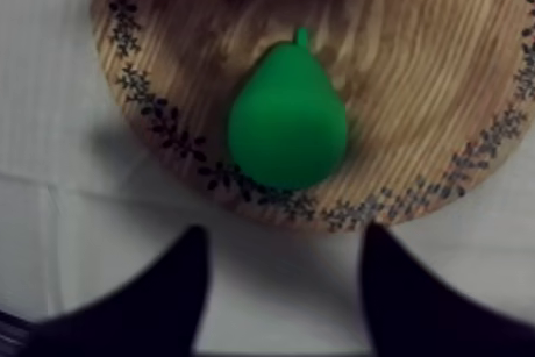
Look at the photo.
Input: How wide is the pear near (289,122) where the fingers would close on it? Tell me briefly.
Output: Close to 6 centimetres.
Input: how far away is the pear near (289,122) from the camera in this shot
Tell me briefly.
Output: Close to 22 centimetres.
